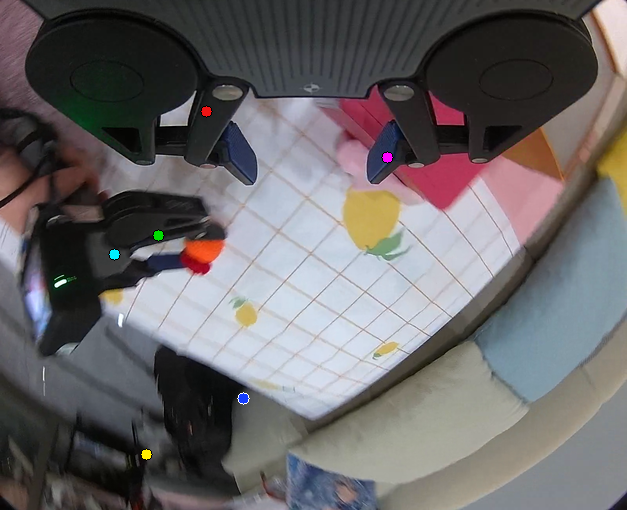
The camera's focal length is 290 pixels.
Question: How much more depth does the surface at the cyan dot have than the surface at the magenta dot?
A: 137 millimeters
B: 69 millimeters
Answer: B

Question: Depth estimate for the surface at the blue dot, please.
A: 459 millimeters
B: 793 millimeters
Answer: B

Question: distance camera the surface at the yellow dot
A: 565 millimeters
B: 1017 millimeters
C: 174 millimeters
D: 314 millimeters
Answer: B

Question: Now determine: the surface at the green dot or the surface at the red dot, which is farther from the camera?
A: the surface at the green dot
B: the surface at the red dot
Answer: A

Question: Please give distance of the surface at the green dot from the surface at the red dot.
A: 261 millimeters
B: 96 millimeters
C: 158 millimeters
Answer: C

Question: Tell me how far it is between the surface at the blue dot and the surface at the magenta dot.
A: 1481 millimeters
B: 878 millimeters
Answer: B

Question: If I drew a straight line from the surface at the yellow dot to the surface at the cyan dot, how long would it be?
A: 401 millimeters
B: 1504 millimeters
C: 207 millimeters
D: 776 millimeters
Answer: B

